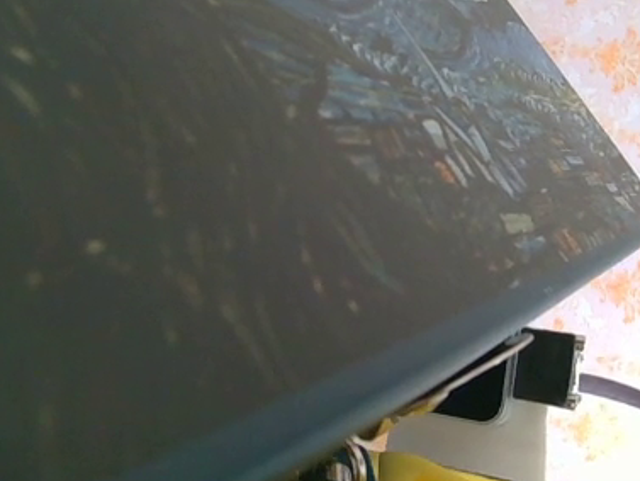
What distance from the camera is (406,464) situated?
8.6 cm

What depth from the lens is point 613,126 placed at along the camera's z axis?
2.077ft

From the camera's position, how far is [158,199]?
56 millimetres

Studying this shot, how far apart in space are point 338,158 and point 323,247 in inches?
0.49

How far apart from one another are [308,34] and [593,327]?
2.062 ft

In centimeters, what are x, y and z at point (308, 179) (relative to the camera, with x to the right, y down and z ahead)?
(-0.1, -0.6, 6.8)

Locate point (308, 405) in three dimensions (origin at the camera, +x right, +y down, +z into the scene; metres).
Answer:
(-0.001, 0.014, 0.056)

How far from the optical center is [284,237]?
0.205 ft

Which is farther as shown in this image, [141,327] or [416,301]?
[416,301]

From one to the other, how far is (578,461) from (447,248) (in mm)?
651

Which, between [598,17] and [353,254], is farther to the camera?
[598,17]

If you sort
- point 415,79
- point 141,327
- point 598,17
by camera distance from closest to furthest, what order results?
point 141,327
point 415,79
point 598,17

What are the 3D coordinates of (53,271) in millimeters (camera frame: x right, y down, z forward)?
(-19, 2, 48)

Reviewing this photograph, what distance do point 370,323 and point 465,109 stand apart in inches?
1.82

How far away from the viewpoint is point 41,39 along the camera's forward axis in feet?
0.182

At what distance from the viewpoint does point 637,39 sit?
0.627m

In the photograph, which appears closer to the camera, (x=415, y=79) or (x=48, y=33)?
(x=48, y=33)

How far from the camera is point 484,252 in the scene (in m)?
0.083

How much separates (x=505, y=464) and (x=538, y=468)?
1.1 centimetres

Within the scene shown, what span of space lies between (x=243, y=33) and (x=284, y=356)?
36mm

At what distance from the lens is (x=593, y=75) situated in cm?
63.6

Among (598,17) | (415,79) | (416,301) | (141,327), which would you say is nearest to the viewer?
(141,327)

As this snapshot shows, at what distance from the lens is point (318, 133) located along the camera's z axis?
73 mm
